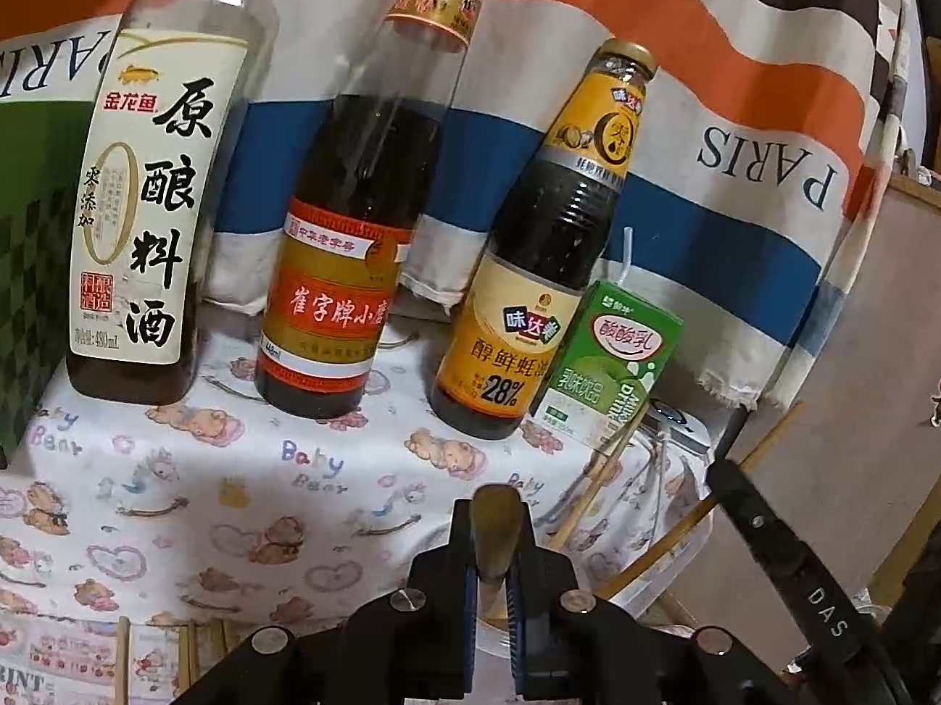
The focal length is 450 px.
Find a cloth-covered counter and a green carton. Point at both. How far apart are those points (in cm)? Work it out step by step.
Cloth-covered counter: at (198, 517), depth ≈ 17.6 cm
Green carton: at (607, 367), depth ≈ 28.9 cm
Offset across the image ≈ 23.2 cm
Depth offset = 28.9 - 17.6 = 11.3 cm
Total distance = √(offset across the image² + depth offset²) = √(23.2² + 11.3²) = 25.8 cm
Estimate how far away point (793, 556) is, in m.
0.129
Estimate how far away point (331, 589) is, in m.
0.248
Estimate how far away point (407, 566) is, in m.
0.269
